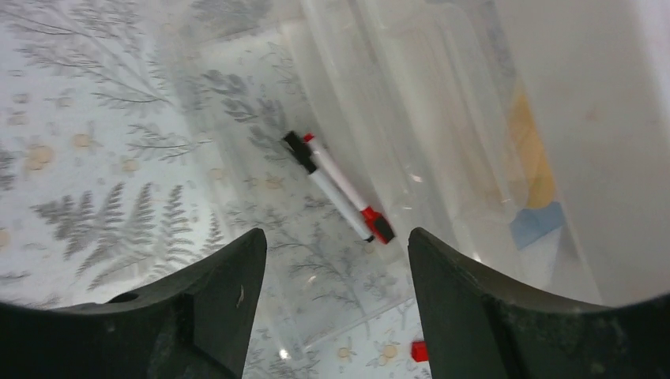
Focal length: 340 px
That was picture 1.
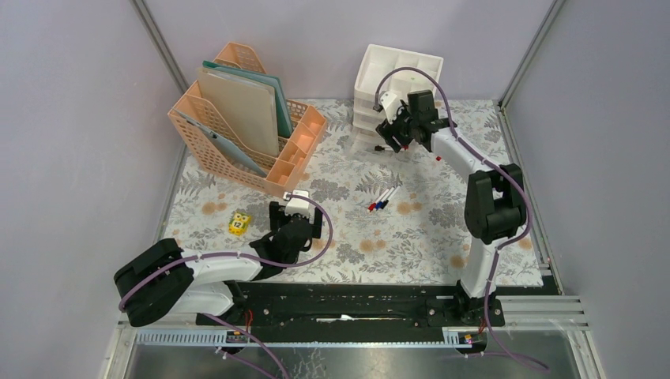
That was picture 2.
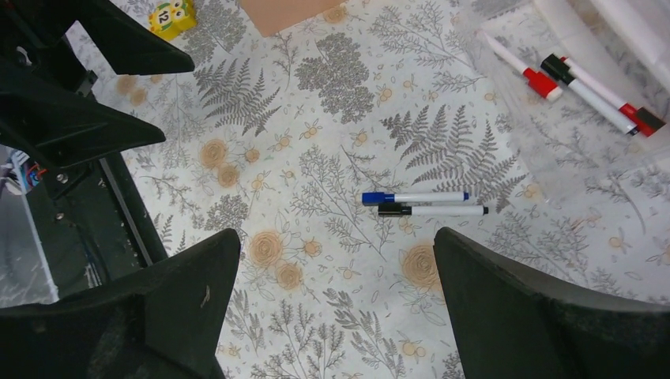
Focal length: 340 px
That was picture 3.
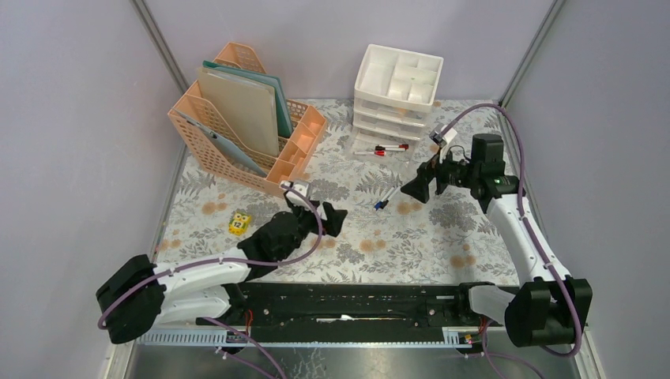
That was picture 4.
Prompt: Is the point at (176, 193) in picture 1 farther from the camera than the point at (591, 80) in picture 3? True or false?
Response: False

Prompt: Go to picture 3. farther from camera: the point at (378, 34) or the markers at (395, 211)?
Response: The point at (378, 34)

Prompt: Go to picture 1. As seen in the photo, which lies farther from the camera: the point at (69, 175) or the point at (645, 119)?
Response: The point at (69, 175)

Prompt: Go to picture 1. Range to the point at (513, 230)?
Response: Around 5.6 in

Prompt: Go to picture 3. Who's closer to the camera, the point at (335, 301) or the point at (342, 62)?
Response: The point at (335, 301)

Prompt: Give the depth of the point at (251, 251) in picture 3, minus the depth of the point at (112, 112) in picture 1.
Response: 6.0 in

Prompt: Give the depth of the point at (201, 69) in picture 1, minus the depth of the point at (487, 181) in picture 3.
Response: -3.5 in

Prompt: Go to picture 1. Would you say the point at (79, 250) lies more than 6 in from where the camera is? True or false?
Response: True

